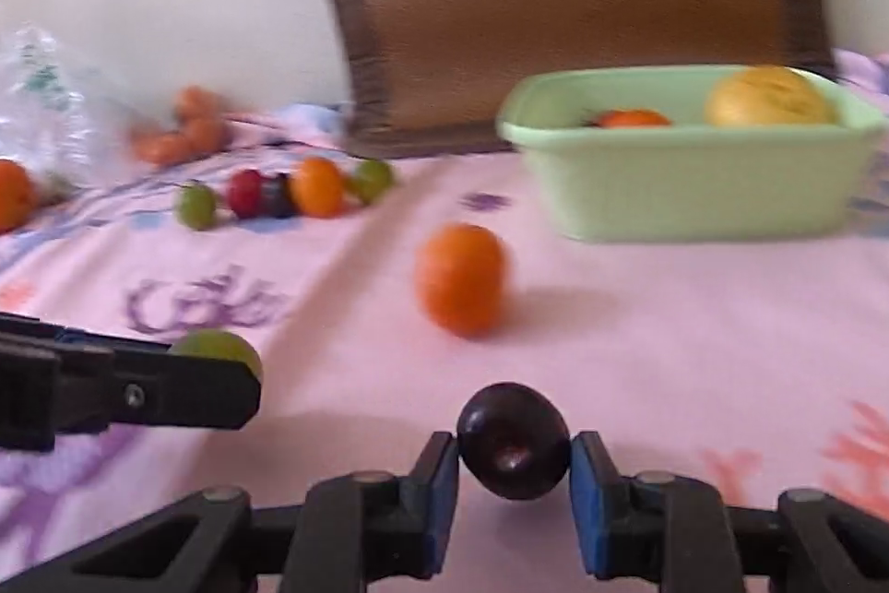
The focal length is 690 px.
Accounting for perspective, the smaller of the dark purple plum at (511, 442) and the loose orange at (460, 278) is the dark purple plum.
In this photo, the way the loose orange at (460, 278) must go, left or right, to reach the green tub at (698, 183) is right.
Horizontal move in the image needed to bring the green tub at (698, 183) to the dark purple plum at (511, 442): left.
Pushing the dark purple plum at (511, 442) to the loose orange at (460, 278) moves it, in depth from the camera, farther
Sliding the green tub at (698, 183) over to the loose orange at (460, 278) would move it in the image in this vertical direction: down.
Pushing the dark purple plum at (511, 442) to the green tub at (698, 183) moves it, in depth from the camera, farther
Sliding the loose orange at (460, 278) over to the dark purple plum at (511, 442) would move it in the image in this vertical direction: down.
